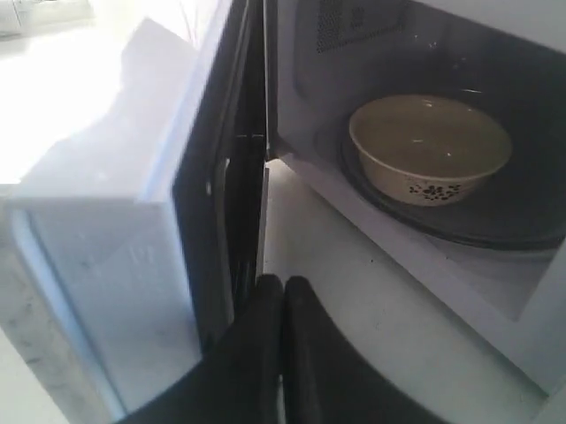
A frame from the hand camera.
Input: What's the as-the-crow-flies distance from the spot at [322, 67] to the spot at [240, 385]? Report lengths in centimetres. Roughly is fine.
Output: The direct distance between the spot at [322, 67] and the spot at [240, 385] works out to 41 cm.
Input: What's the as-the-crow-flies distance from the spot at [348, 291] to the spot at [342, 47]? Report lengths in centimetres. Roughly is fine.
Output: The direct distance between the spot at [348, 291] and the spot at [342, 47] works out to 25 cm.
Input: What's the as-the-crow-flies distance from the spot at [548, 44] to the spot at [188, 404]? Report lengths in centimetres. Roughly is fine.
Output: The direct distance between the spot at [548, 44] and the spot at [188, 404] works out to 18 cm.
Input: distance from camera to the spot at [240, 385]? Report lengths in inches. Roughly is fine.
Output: The spot at [240, 385] is at a depth of 3 in.
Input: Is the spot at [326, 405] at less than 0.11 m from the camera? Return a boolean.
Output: True
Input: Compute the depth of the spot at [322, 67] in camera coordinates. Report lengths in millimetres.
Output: The camera is separated from the spot at [322, 67] by 443 mm.
